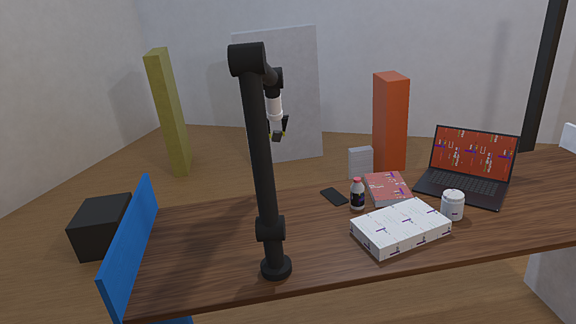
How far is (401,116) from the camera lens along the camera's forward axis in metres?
2.781

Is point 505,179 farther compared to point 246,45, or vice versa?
point 505,179

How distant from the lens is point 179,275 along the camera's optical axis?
124.4cm

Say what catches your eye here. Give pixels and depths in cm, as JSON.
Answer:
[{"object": "laptop", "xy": [470, 166], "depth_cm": 161.1}, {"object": "box", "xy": [399, 227], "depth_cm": 127.4}, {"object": "phone", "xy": [334, 197], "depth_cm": 157.4}, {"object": "bottle", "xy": [357, 194], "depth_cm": 145.2}]

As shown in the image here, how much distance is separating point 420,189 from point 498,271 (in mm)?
1219

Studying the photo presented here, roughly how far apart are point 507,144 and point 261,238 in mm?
1119

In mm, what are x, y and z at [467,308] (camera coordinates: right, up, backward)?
(1026, -839, -2082)

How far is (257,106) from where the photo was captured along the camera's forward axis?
3.098ft

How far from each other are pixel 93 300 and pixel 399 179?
6.966ft

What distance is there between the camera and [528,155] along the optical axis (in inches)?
69.16

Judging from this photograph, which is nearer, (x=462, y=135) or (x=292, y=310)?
(x=462, y=135)

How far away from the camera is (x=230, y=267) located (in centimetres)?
125.4

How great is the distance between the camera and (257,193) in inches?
41.84

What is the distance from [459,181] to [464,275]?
1.030m

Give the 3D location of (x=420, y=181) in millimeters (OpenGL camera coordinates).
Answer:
(587, -87, -1613)

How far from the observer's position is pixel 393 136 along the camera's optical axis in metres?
2.848

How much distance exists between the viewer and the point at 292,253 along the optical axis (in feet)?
4.227

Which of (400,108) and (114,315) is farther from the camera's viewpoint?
(400,108)
